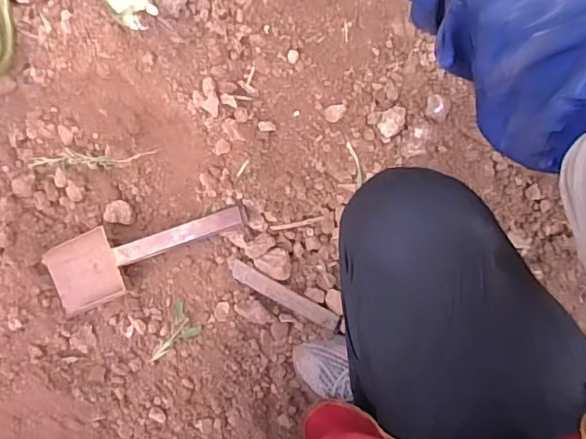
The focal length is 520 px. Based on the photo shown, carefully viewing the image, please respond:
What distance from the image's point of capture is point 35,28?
0.702 metres

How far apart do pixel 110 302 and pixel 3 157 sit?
246 mm

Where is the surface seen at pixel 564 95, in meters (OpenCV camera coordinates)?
(0.168, -0.076, 0.321)

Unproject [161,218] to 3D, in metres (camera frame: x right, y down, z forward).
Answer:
(-0.185, 0.001, 0.734)

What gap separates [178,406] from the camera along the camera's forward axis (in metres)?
0.670

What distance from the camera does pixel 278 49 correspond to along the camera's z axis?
2.106 feet

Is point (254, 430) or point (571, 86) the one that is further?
point (254, 430)

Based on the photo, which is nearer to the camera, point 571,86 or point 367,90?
point 571,86

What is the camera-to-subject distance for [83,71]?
657 millimetres

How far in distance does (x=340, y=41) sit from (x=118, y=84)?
0.274 m

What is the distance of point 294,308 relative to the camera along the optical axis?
66.2 cm

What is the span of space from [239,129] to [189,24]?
5.52 inches

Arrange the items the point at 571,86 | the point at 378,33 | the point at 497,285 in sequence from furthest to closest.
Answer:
the point at 378,33 > the point at 497,285 > the point at 571,86

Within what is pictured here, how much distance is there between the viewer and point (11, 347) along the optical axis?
0.693 m

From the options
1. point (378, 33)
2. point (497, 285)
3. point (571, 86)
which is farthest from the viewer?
point (378, 33)

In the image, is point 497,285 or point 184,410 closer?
point 497,285

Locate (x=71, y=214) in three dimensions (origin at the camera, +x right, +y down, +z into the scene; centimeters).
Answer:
(-30.7, -0.5, 72.6)

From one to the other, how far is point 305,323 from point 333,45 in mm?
350

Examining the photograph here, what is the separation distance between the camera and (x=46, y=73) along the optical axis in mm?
687

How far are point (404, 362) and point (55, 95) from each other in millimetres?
570

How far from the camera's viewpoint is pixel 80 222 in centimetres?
72.8

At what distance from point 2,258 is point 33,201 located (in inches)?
3.41

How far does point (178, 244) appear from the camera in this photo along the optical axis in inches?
26.38
